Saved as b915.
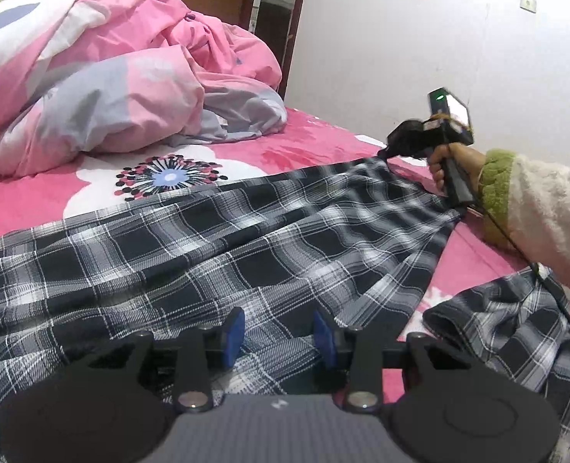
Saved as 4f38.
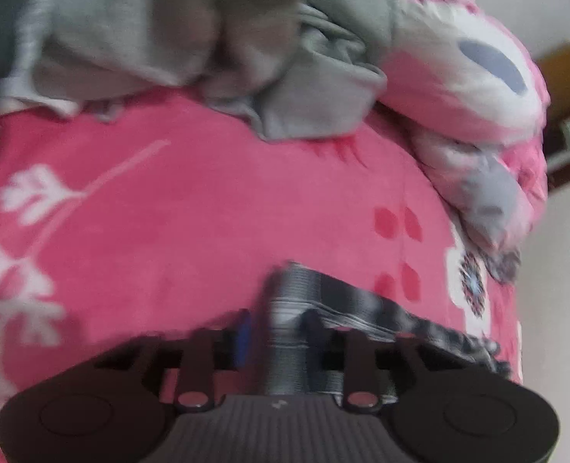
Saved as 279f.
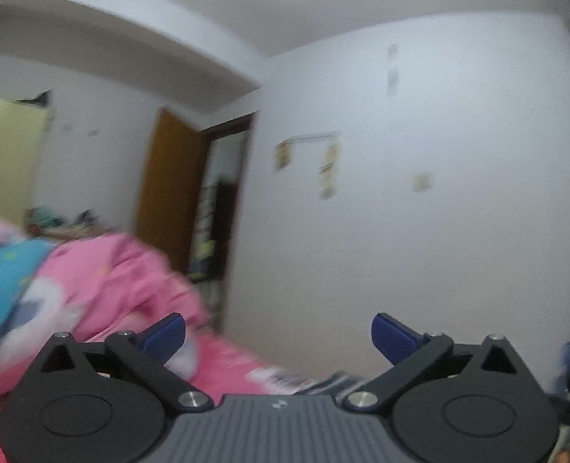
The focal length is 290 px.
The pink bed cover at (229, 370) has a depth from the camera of 89.1 centimetres.
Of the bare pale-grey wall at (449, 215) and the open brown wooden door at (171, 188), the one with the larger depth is the open brown wooden door.
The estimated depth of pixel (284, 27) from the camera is 195.3 centimetres.
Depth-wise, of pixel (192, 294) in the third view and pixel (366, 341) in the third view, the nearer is pixel (192, 294) in the third view.
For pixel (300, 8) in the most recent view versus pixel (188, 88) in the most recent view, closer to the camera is pixel (300, 8) in the most recent view.
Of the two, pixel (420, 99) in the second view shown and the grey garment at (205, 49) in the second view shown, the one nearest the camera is the grey garment at (205, 49) in the second view shown.
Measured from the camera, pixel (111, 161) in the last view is 221.6 centimetres away.
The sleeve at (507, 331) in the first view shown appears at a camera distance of 15.0 centimetres.
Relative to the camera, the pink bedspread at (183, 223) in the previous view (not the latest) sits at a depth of 17.1 centimetres.
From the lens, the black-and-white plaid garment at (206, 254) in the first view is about 19.3 centimetres away.
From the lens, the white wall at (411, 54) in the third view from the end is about 112.8 centimetres away.
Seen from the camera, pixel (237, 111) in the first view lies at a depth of 46.0 centimetres.
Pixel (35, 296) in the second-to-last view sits 9.7 centimetres from the camera.
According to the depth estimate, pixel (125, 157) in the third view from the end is 32.1 centimetres from the camera.
